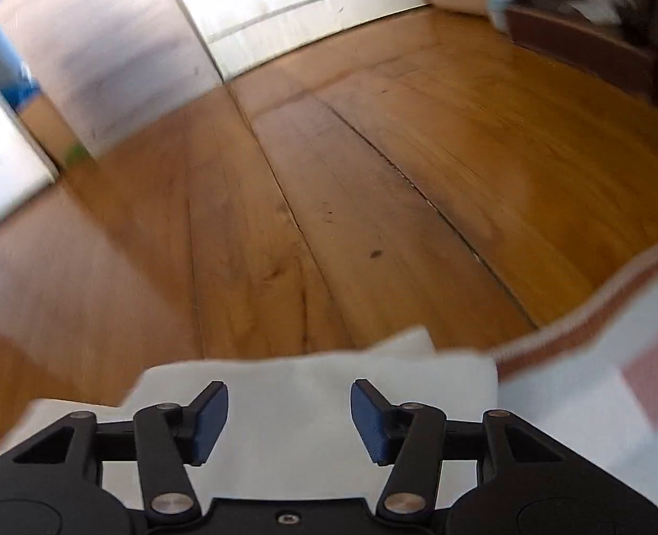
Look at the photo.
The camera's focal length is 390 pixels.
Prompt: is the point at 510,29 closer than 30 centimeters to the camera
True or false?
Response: False.

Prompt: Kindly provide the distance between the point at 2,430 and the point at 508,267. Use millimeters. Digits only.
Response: 620

